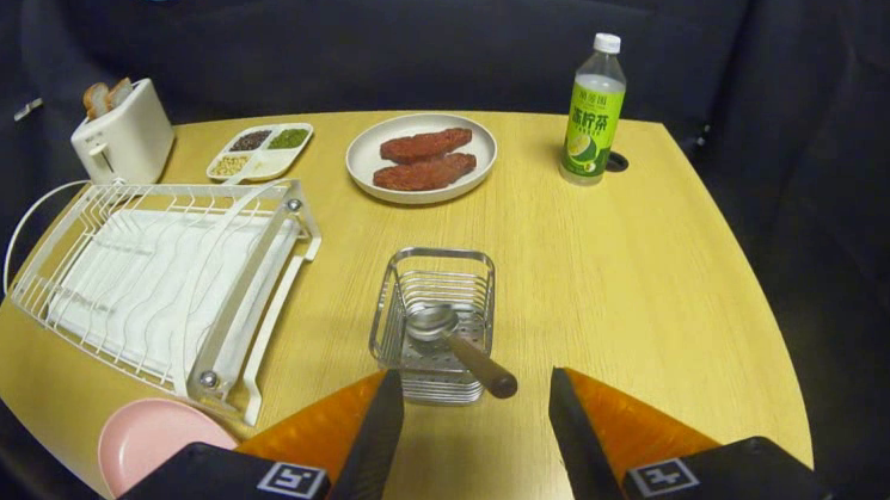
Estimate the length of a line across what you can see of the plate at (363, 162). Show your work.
Actual size ~ 20.1 cm
Edge pixels: (345, 158), (495, 158)
Apparent size = 495 - 345 = 150 px
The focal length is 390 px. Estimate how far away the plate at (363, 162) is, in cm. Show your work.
Depth = focal length * actual size / apparent size = 390 * 20.1 / 150 = 52.3 cm
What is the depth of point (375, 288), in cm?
36.0
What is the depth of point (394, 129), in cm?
55.5
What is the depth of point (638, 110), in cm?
75.4
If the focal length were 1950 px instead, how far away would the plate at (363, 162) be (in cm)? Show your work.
Depth = focal length * actual size / apparent size = 1950 * 20.1 / 150 = 261.3 cm
